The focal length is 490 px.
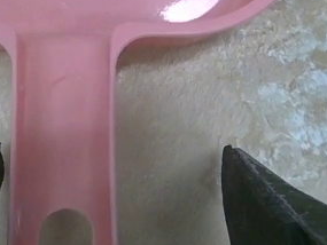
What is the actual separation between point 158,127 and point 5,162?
0.164ft

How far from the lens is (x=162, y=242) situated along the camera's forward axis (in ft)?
0.528

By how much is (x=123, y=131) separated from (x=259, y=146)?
45mm

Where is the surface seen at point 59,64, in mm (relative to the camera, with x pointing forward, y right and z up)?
(132, -29, 16)

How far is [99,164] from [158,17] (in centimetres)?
5.4

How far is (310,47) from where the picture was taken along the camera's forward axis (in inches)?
6.54

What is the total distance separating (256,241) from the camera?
111 mm

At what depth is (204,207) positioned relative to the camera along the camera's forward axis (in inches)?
6.40

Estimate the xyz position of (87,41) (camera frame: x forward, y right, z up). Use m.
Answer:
(0.133, -0.021, 0.022)

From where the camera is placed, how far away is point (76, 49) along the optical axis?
132 mm

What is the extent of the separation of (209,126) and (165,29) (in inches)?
1.71

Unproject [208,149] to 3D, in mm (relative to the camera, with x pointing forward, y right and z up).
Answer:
(163, 14, -8)

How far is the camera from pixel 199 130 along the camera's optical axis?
162 millimetres

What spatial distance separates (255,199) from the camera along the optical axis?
0.110 m

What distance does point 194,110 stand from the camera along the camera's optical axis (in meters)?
0.162

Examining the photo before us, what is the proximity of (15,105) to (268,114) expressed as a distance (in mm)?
82

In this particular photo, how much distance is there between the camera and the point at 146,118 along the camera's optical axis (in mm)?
160
